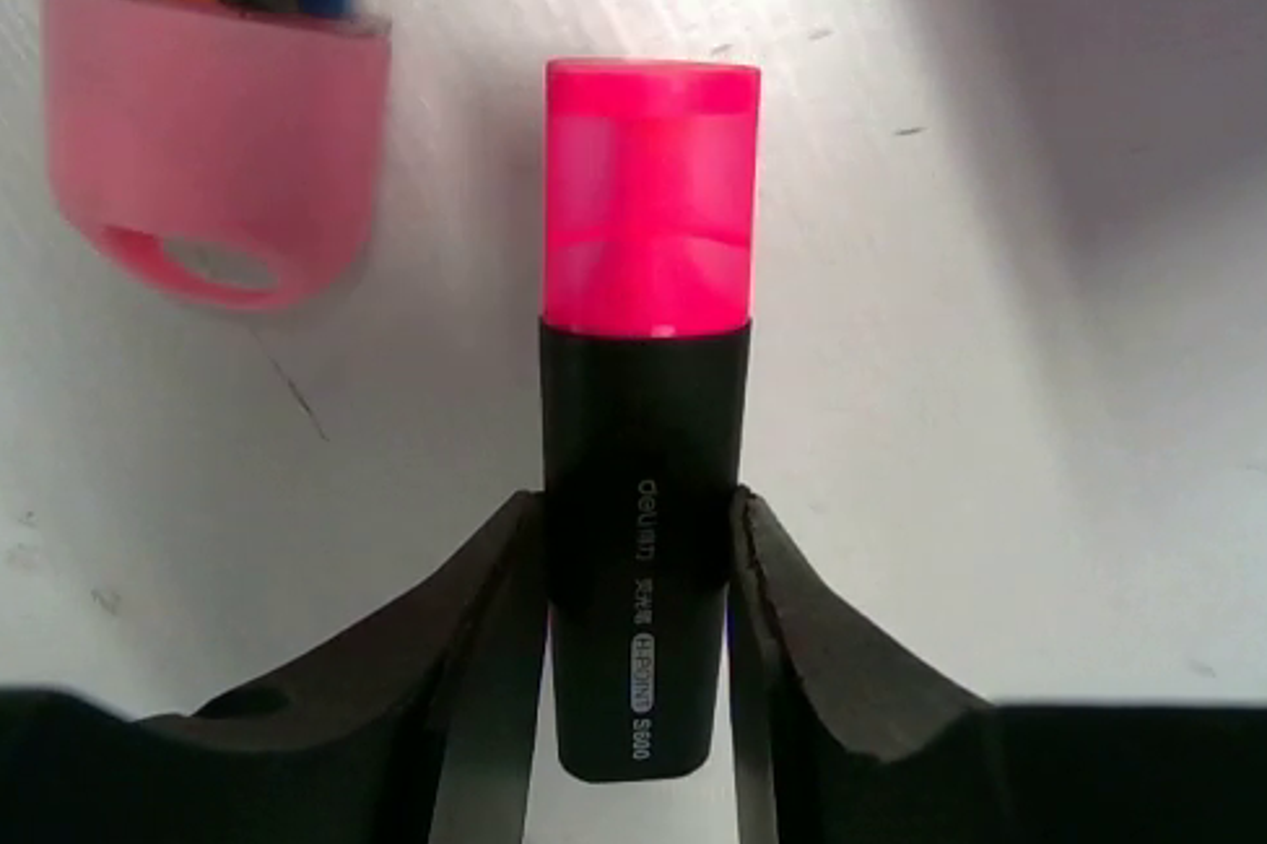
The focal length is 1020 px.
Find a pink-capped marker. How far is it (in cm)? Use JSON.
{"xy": [650, 141], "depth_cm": 11.7}
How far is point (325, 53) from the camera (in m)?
0.124
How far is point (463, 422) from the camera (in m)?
0.182
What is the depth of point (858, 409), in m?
0.196
